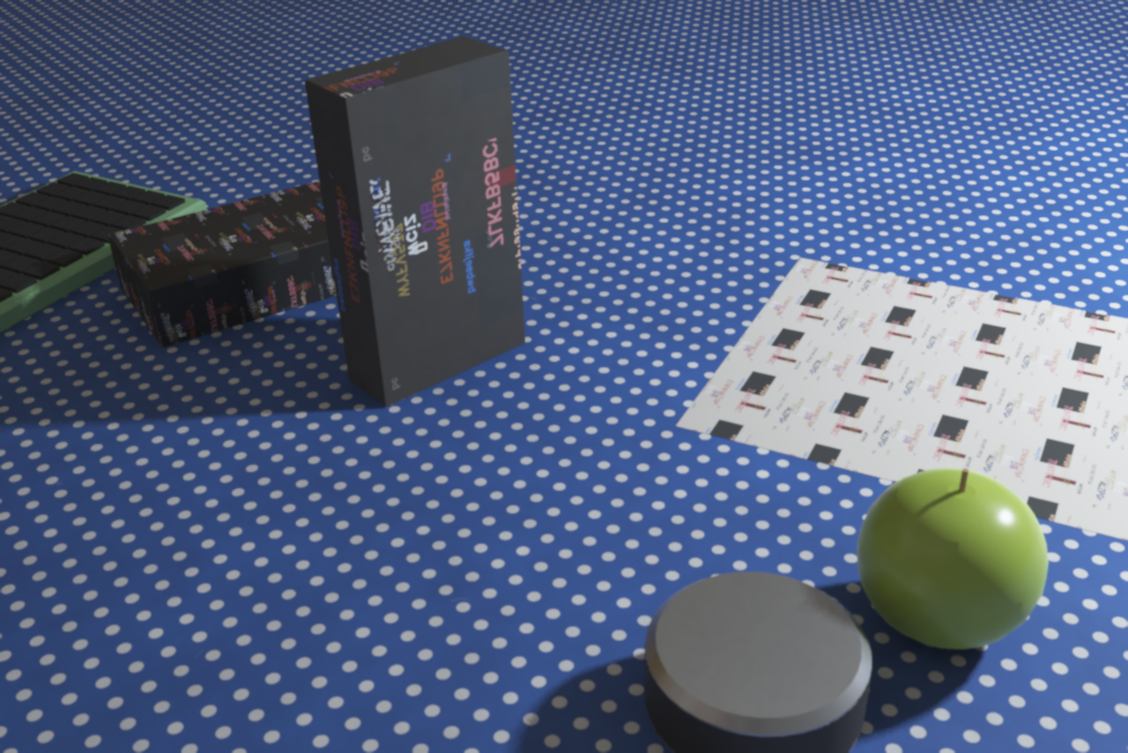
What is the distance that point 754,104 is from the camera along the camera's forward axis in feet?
3.431

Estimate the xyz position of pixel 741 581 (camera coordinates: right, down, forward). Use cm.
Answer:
(7.1, 8.2, 49.6)

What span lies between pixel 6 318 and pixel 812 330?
1.596ft

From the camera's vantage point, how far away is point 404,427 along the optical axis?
0.657 m

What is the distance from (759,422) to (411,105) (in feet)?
0.788

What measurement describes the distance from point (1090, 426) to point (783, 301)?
19.5 cm

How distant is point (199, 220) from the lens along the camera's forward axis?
2.597 feet

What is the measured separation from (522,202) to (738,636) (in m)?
0.489

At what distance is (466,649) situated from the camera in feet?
1.698

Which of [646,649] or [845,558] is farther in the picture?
[845,558]

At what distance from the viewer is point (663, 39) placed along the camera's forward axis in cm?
120.4

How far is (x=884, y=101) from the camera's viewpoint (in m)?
1.041

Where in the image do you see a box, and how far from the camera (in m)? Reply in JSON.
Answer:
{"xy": [226, 264], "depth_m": 0.739}

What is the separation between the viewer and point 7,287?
77.1 centimetres

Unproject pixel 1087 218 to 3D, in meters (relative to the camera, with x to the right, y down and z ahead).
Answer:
(0.355, -0.108, 0.842)

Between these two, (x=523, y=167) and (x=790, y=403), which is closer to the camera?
(x=790, y=403)

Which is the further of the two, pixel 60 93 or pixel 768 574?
pixel 60 93

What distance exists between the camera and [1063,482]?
1.964 feet
